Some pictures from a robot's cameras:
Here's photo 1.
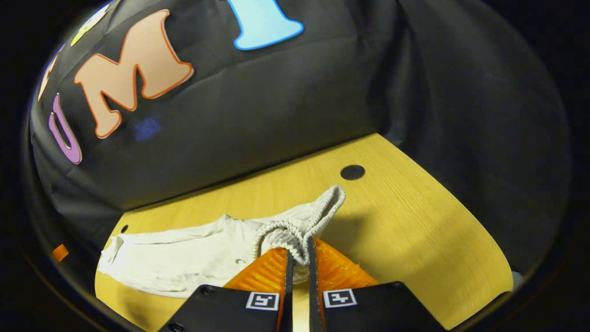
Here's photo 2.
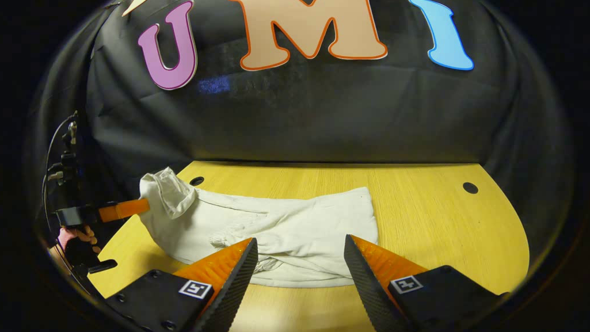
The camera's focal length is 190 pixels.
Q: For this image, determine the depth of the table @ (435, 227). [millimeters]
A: 286
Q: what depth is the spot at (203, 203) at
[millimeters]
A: 447
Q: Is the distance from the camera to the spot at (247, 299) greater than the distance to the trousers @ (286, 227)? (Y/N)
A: N.
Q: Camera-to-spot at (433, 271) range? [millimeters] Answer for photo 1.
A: 163
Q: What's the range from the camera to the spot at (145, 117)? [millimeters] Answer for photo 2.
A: 469
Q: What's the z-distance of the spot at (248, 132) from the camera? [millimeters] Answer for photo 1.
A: 426
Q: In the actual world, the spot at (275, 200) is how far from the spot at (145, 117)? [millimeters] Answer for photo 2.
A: 556
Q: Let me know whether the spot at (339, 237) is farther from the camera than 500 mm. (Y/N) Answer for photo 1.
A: N.
